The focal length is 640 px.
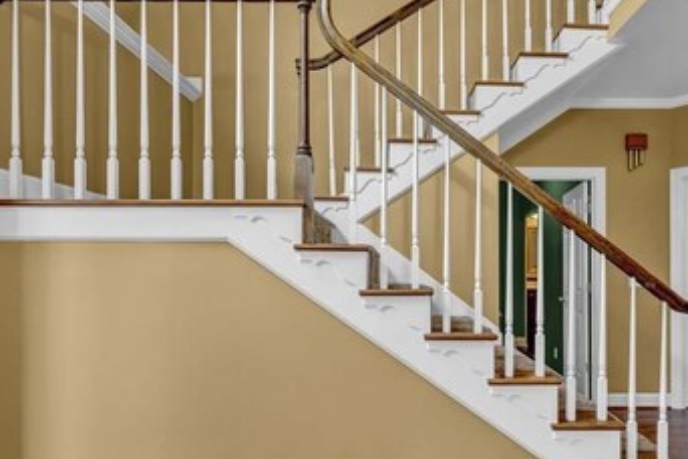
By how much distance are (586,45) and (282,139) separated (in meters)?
2.10

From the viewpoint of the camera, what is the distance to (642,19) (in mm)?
3274

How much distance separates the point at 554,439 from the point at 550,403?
15 centimetres

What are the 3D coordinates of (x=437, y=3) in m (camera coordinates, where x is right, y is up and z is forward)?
(0.66, 1.55, 4.42)

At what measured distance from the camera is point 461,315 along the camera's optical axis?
3.25 metres

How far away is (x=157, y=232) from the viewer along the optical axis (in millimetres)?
2644

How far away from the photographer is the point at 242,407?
2.61 m

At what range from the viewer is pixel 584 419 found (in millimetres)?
2559

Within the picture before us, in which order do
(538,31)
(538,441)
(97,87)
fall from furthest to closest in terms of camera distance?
(538,31)
(97,87)
(538,441)

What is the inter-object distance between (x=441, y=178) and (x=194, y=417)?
2.13m

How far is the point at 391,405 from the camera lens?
8.39 feet

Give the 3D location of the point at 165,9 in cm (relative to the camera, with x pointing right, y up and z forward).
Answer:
(-121, 151, 465)

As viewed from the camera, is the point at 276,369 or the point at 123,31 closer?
the point at 276,369

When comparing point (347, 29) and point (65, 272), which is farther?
point (347, 29)

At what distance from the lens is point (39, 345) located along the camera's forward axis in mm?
2679

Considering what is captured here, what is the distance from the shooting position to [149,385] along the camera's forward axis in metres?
2.65

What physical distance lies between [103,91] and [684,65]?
139 inches

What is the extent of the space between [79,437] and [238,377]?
2.23 feet

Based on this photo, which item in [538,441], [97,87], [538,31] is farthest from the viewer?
[538,31]

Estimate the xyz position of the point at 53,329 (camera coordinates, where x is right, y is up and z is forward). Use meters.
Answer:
(-1.15, -0.41, 2.68)

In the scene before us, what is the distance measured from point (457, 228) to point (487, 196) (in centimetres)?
29

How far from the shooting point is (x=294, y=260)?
2602 millimetres
